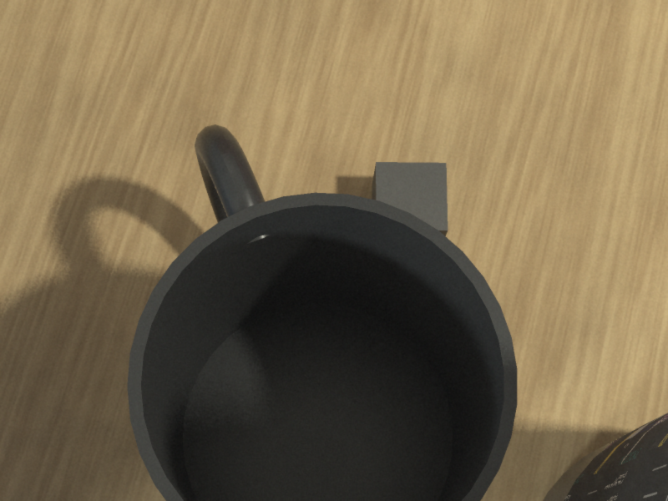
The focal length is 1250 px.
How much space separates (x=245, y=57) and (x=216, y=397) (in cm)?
11.2

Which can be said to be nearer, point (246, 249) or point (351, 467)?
point (246, 249)

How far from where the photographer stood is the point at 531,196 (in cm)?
39.6

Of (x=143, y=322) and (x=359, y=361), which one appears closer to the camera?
(x=143, y=322)

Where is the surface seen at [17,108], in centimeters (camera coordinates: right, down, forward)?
(-10.1, -4.5, 40.0)

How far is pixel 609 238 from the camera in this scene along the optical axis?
0.393 metres

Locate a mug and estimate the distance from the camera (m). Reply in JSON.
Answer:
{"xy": [318, 353], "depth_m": 0.377}

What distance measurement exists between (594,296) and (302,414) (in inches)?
3.86

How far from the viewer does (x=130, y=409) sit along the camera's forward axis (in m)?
0.273

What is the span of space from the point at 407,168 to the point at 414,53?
0.052 meters

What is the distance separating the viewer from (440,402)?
0.374 metres

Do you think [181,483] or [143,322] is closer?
[143,322]

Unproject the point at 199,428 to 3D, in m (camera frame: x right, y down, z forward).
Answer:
(-0.040, 0.053, 0.370)

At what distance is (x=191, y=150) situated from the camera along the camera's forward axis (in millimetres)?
398

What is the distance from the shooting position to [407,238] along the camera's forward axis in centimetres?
29.4

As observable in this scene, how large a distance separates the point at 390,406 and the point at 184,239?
8.2cm

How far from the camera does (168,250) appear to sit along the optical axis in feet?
1.275

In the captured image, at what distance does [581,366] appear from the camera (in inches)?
15.04
